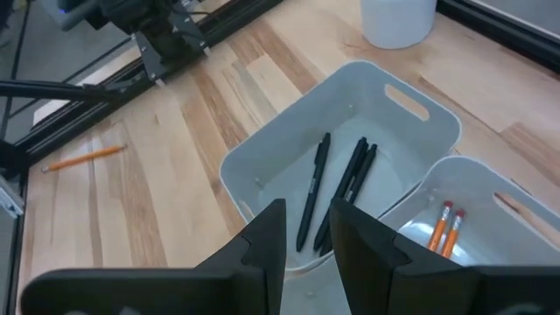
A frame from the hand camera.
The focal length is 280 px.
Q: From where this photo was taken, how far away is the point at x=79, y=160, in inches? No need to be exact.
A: 20 inches
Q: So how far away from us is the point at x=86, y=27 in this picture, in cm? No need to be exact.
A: 290 centimeters
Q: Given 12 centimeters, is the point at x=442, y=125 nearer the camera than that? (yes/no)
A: no
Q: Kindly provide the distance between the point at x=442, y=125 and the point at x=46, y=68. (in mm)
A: 3526 millimeters
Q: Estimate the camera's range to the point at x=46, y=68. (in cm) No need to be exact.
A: 270 centimeters
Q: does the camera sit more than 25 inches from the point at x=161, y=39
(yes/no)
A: no
